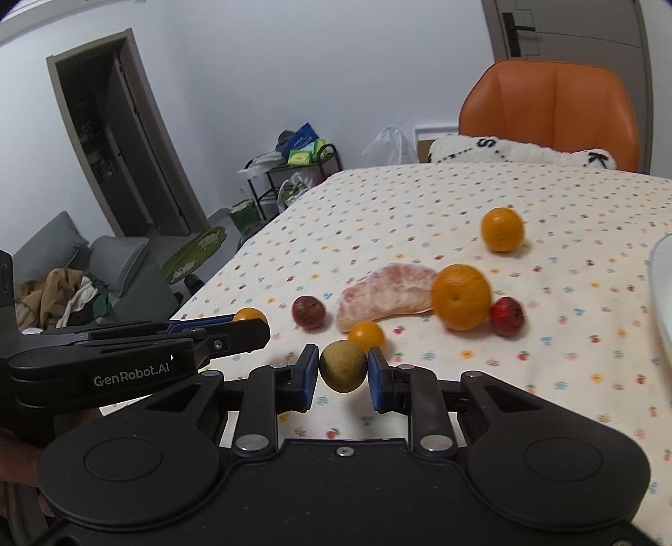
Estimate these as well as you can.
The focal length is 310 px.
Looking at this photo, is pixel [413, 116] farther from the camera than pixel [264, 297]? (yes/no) Yes
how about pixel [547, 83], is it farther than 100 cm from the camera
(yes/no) No
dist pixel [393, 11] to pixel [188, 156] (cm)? Approx. 202.2 cm
